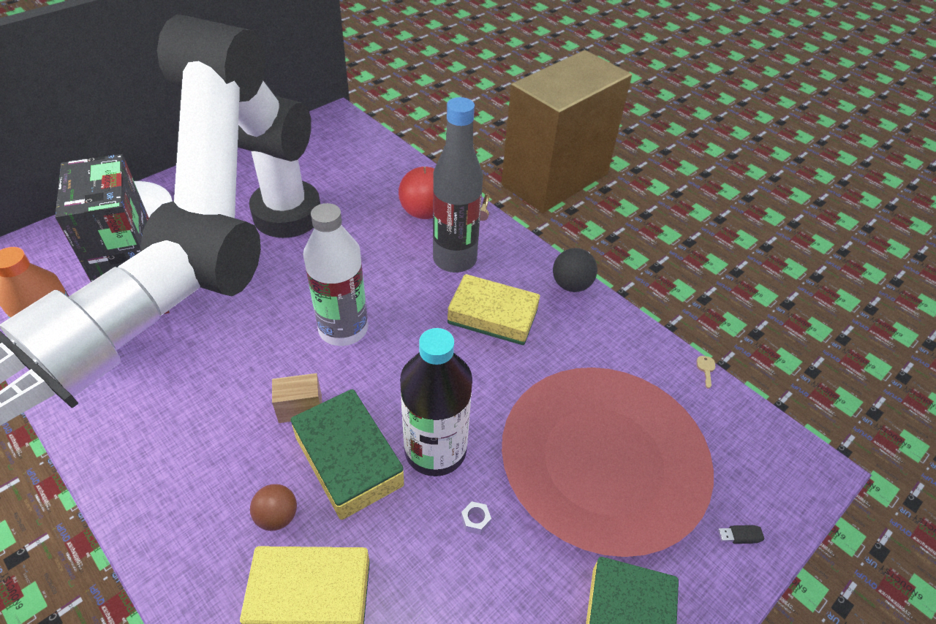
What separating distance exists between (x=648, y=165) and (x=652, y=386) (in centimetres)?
156.3

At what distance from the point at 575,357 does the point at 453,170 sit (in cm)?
26.4

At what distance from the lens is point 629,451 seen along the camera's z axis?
2.328 feet

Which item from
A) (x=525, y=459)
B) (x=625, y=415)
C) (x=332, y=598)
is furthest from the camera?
(x=625, y=415)

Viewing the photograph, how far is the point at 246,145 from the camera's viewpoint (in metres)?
0.818

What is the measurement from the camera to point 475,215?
82.2cm

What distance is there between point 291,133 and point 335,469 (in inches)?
16.34

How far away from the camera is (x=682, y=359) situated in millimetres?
801

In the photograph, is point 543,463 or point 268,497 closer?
point 268,497

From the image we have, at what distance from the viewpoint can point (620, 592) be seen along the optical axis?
588 millimetres

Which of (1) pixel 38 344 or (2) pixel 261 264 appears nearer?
(1) pixel 38 344

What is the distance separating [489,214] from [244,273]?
421 millimetres

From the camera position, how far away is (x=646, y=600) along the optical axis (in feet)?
1.918

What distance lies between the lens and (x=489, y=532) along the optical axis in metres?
0.649

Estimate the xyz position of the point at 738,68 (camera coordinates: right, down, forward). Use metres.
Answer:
(1.063, -0.957, 2.609)

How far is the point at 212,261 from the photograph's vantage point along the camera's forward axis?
0.589 metres

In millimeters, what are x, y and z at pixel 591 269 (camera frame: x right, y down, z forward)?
(155, -54, 832)
